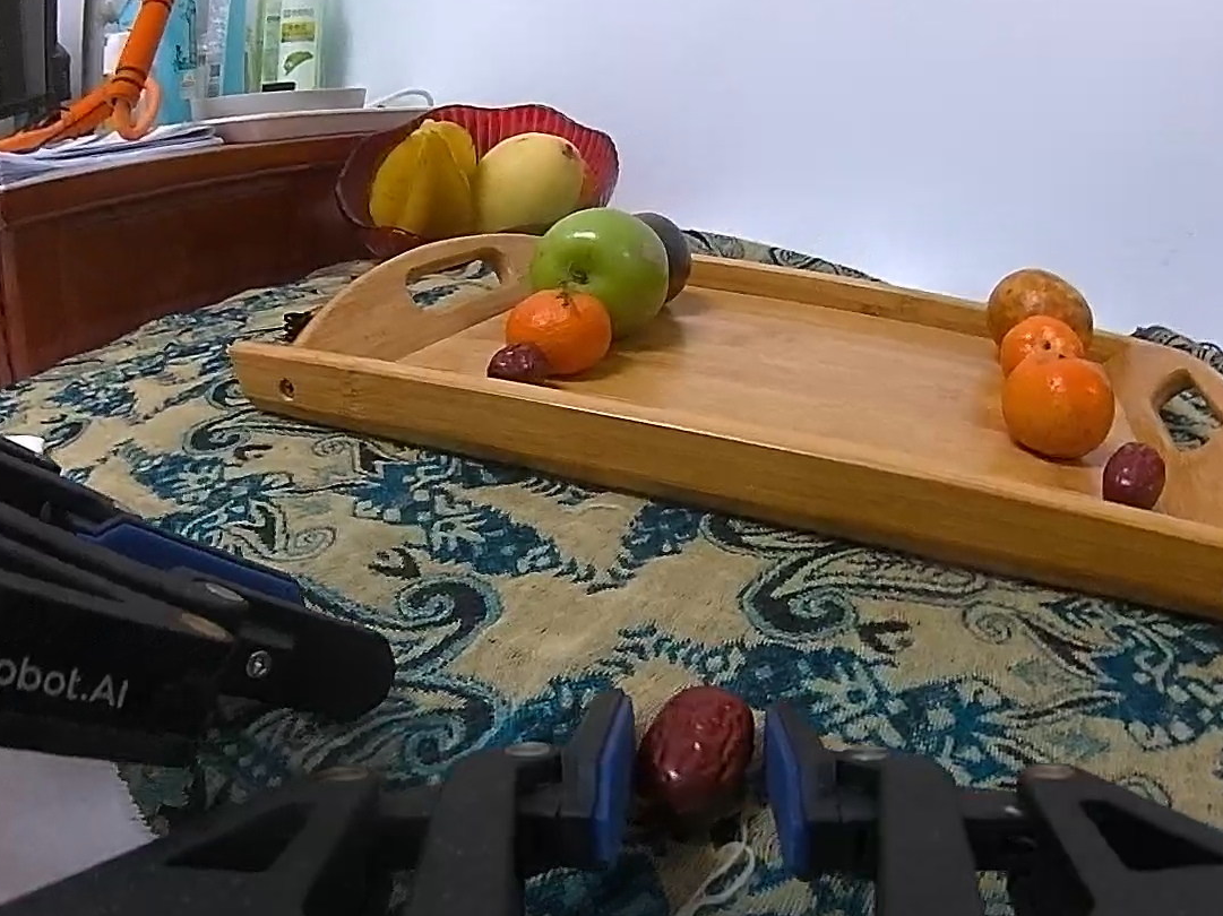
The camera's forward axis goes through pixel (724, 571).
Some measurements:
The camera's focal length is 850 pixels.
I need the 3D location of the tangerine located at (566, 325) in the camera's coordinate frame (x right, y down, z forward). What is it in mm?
(-48, -67, 300)
